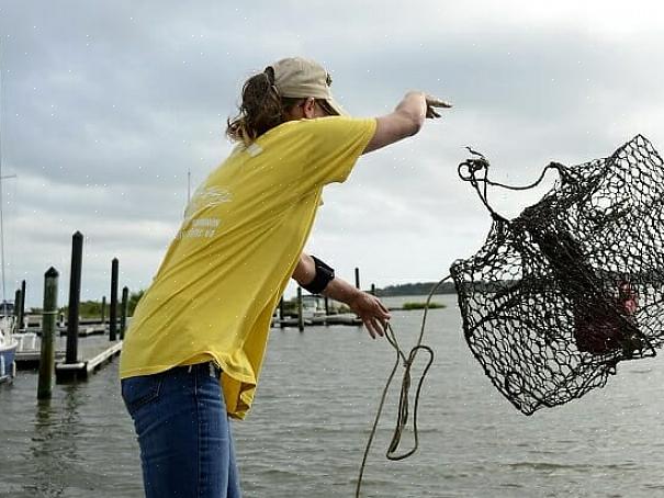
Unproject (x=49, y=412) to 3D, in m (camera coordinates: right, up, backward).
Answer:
(-5.57, -3.24, -15.63)

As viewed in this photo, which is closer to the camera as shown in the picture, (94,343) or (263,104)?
(263,104)

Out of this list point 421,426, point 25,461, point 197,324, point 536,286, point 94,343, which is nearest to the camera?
point 197,324

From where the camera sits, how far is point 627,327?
3.07m

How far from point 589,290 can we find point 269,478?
7.59m

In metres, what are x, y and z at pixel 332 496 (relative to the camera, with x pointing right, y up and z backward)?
(0.00, -2.87, -9.20)

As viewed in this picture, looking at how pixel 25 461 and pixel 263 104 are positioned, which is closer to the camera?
pixel 263 104

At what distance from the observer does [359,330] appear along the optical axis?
50.8m

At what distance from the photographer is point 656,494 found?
30.8 ft

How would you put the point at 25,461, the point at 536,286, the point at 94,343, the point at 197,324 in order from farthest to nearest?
the point at 94,343, the point at 25,461, the point at 536,286, the point at 197,324

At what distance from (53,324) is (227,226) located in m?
16.2

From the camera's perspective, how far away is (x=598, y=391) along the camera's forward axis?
59.4ft

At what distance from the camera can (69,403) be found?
668 inches

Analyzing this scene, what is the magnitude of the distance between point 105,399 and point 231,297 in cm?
1611

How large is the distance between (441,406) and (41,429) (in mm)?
7699

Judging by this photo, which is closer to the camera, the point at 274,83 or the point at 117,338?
the point at 274,83

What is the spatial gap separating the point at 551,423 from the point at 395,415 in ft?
9.64

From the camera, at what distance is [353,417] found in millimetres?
14968

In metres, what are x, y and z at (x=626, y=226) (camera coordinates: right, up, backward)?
(1.31, 0.10, -3.53)

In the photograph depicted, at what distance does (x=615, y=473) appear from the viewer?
1036cm

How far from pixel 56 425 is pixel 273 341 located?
2681 cm

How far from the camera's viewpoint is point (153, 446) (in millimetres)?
2309

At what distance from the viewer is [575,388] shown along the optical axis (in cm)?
331
